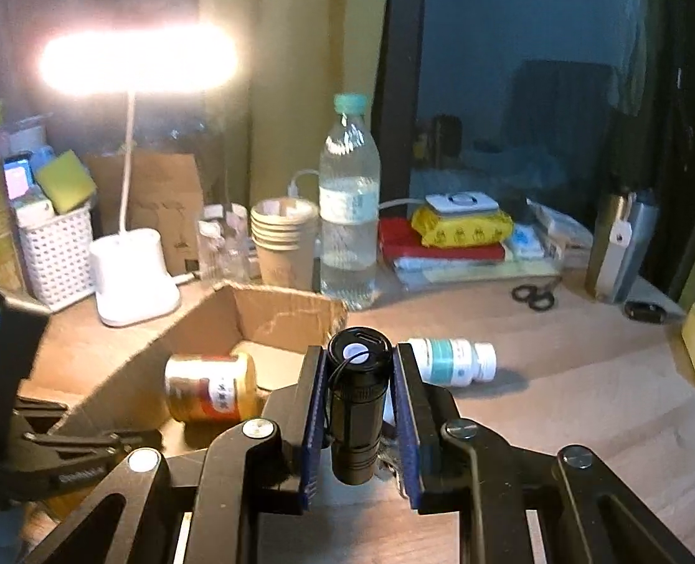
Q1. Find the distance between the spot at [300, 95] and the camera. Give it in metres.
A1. The depth of the spot at [300, 95] is 0.493 m.

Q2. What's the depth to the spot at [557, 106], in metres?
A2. Relative to the camera, the spot at [557, 106] sits at a depth of 0.686 m.

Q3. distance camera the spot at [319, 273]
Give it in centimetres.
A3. In this image, the depth of the spot at [319, 273] is roughly 44.6 cm.

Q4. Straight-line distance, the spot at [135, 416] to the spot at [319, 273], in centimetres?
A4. As the crow flies, the spot at [135, 416] to the spot at [319, 273] is 26.3 cm.

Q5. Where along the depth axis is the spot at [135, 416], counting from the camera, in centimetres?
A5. The camera sees the spot at [135, 416] at a depth of 24.5 cm.

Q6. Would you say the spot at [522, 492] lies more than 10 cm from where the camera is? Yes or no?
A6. no

